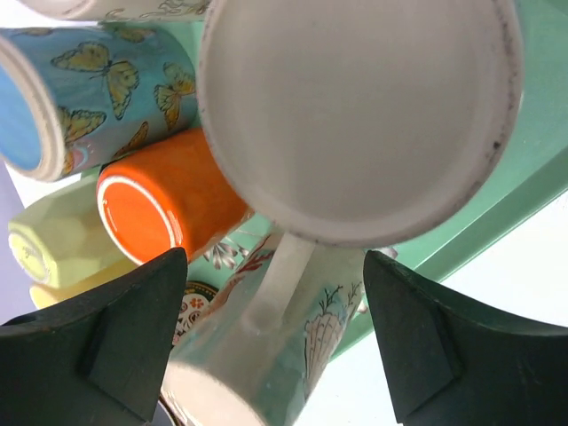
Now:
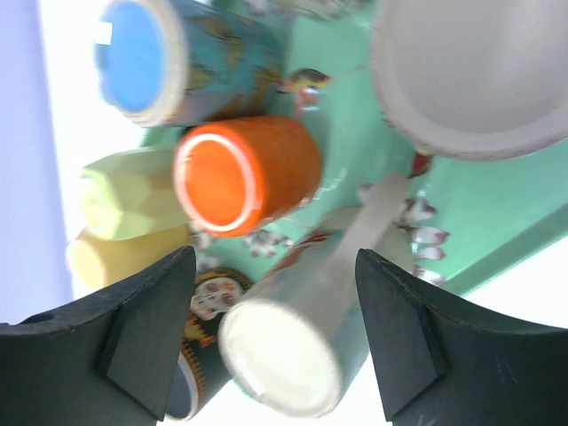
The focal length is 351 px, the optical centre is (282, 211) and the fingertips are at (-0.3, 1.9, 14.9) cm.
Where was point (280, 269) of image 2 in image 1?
[209, 314]
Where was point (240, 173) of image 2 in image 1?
[154, 211]
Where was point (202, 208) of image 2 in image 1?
[133, 248]
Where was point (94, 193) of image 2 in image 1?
[27, 246]
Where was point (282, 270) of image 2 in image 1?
[209, 316]
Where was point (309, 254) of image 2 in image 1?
[238, 292]
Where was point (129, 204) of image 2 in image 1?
[66, 251]
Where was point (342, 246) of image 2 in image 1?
[263, 284]
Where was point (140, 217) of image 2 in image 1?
[83, 260]
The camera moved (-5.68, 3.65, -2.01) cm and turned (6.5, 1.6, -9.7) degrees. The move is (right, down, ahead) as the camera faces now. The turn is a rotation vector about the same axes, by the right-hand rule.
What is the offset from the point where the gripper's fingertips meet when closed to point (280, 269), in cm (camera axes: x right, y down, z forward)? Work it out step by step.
Same point in image 1: (209, 314)
Lens distortion: small
With the camera's turn undone = (209, 314) rotated by (-6.5, -1.6, 9.7) degrees = (175, 344)
Disparity in x = 175 - 280 = -105 px
Pixels from centre = 175 - 282 = -107 px
Depth = (focal length * move right - pixels from centre * move ahead) / disparity = (351 * (-5.68) - (-107) * (-2.01)) / (-105) = (-1993.68 - 215.07) / (-105) = -2208.75 / (-105) = 21.0 cm
Right of the camera = (x - centre x) * depth / focal length = (280 - 282) * 21.0 / 351 = -0.1 cm
Down from the camera = (y - centre y) * depth / focal length = (269 - 211) * 21.0 / 351 = 3.5 cm
From the fingertips = (right, down, depth) - fingertips = (-0.1, 3.5, 21.0) - (-0.3, 1.9, 14.9) = (0.2, 1.6, 6.1) cm
Between the fingers? no
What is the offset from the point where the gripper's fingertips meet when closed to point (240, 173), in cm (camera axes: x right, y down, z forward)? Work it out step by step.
Same point in image 1: (154, 211)
Lens distortion: small
With the camera's turn undone = (154, 211) rotated by (-6.5, -1.6, 9.7) degrees = (141, 228)
Disparity in x = 141 - 240 = -99 px
Pixels from centre = 141 - 282 = -141 px
Depth = (focal length * move right - pixels from centre * move ahead) / disparity = (351 * (-5.68) - (-141) * (-2.01)) / (-99) = (-1993.68 - 283.41) / (-99) = -2277.09 / (-99) = 23.0 cm
Right of the camera = (x - centre x) * depth / focal length = (240 - 282) * 23.0 / 351 = -2.8 cm
Down from the camera = (y - centre y) * depth / focal length = (173 - 211) * 23.0 / 351 = -2.5 cm
From the fingertips = (right, down, depth) - fingertips = (-2.8, -2.5, 23.0) - (-0.3, 1.9, 14.9) = (-2.5, -4.4, 8.1) cm
Between the fingers? no
